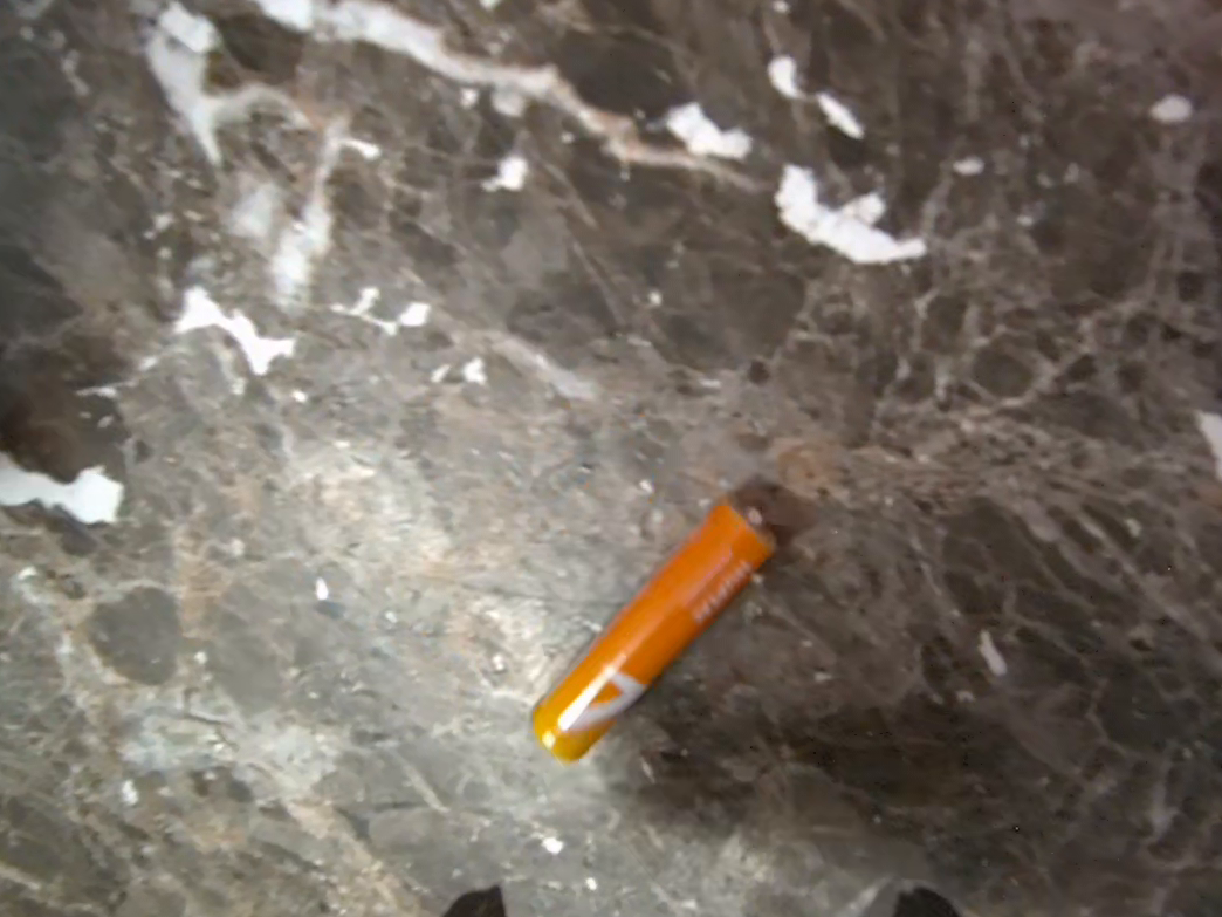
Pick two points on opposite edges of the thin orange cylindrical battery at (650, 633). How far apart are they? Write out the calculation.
True size: about 4.3 cm
Edges: (547, 749), (751, 523)
Size in pixels = sqrt((751 - 547)^2 + (749 - 523)^2) = 304 px
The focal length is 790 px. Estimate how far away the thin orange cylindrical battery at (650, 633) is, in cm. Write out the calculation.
Distance from the camera = focal length * true size / size in pixels = 790 * 4.3 / 304 = 11.2 cm
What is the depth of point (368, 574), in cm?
12.4
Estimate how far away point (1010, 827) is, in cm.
11.5
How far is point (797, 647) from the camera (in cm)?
11.6
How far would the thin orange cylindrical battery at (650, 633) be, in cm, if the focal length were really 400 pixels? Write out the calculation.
Distance from the camera = focal length * true size / size in pixels = 400 * 4.3 / 304 = 5.7 cm
